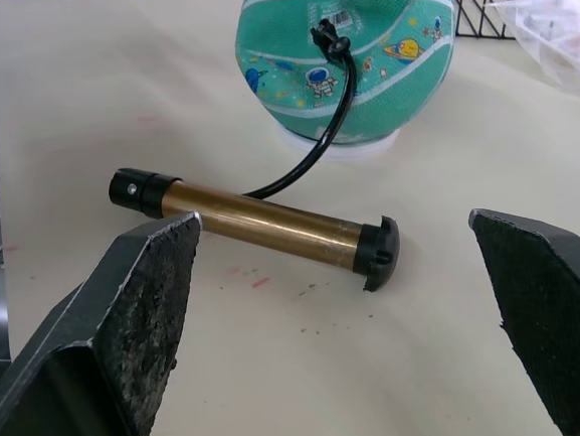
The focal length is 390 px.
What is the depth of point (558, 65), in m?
0.414
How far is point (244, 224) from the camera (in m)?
0.243
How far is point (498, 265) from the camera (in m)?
0.091
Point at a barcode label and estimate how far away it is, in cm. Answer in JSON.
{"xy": [342, 19], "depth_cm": 29.1}
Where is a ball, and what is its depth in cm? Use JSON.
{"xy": [393, 7], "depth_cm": 25.6}
